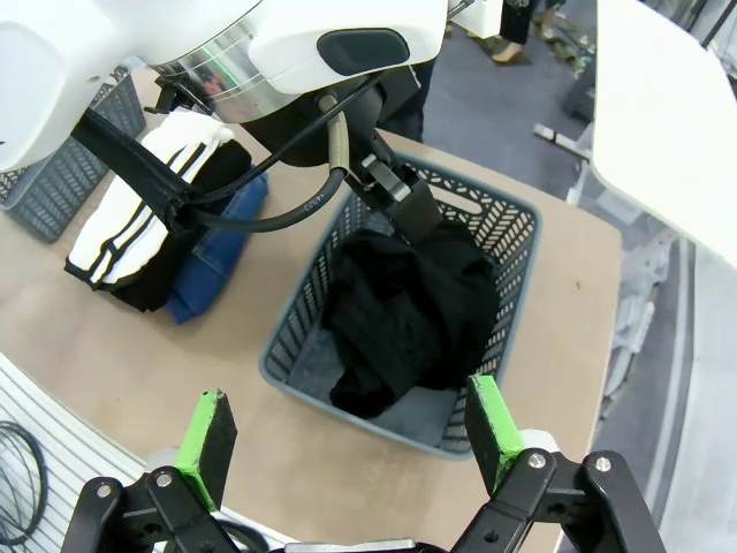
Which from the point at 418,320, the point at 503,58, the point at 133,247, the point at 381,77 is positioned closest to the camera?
the point at 381,77

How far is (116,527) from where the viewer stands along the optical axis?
75 mm

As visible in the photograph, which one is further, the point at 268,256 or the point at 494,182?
the point at 494,182

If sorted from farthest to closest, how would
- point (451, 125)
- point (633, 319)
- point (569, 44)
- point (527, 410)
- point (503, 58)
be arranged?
point (569, 44)
point (503, 58)
point (451, 125)
point (633, 319)
point (527, 410)

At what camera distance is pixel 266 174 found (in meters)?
0.55

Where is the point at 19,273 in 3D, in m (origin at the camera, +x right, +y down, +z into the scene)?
(-0.570, -0.021, 0.513)

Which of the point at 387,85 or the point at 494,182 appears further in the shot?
the point at 494,182

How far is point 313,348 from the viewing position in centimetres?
50.7

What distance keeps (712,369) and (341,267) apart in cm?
172.9

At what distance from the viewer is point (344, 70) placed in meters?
0.15

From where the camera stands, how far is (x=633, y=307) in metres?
1.46

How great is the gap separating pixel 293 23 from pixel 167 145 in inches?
17.21

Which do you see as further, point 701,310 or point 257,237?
point 701,310

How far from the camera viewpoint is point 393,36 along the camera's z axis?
0.422ft

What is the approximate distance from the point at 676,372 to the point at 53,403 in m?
2.09

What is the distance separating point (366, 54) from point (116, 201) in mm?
478

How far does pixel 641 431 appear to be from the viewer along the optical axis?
135.2cm

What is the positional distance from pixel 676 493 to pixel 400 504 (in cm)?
145.7

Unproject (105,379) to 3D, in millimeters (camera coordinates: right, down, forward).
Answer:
(-348, 124, 470)

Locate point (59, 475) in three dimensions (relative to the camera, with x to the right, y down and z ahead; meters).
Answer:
(-0.530, 0.325, 0.524)

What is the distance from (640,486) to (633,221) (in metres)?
1.18

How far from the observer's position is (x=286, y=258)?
21.86 inches

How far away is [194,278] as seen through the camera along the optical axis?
47.8 centimetres
